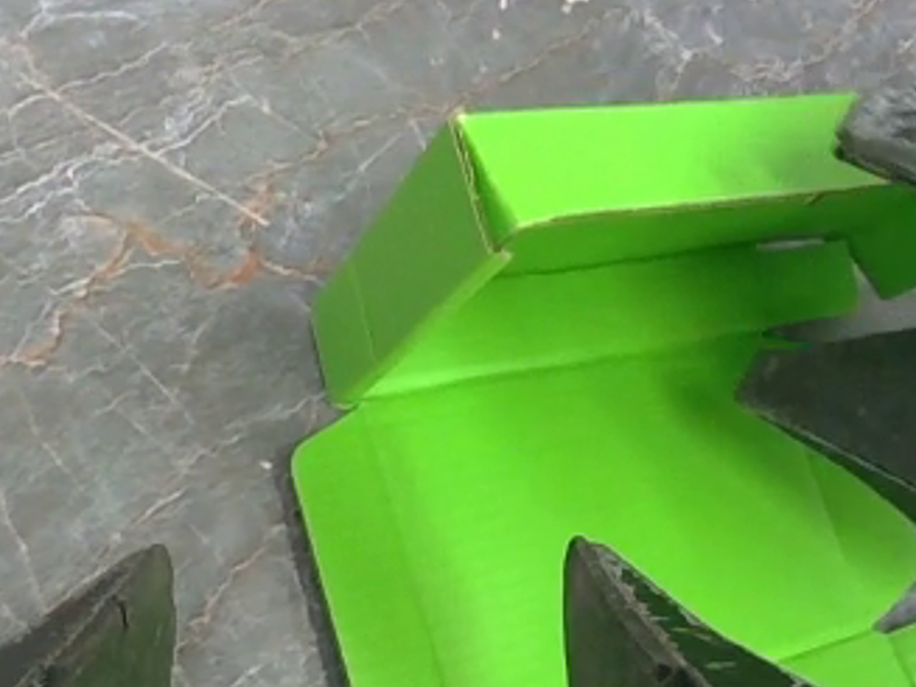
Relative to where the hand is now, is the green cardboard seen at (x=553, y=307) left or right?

right

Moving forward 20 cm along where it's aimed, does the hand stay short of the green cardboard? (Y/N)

N.

